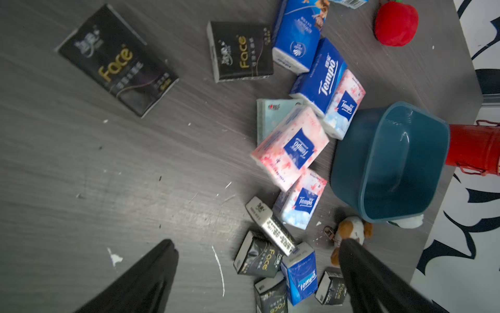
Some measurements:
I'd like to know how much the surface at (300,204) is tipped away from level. 4°
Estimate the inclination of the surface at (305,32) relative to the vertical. 88°
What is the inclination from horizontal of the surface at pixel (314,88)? 6°
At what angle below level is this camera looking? 62°
